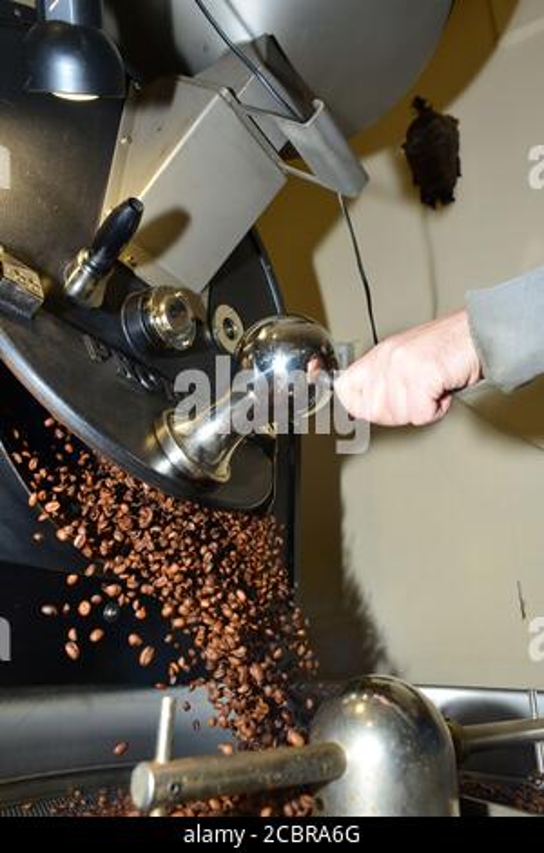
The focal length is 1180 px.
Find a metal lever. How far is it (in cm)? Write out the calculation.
Position in the image: (234, 775)
Opposite edges: (131, 788), (345, 761)
Span in the image = √((345 − 131)² + (788 − 761)²) = 216 px
True span ≈ 15.8 cm
Depth = focal length × true span / span in the image = 1180 × 15.8 / 216 = 86.3 cm
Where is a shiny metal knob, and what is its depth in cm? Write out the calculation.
Position in the image: (271, 389)
Opposite edges: (169, 469), (327, 333)
Span in the image = √((327 − 169)² + (469 − 333)²) = 208 px
True span ≈ 20.5 cm
Depth = focal length × true span / span in the image = 1180 × 20.5 / 208 = 116.3 cm
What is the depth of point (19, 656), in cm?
114.6
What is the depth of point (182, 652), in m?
1.275
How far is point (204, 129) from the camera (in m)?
1.300
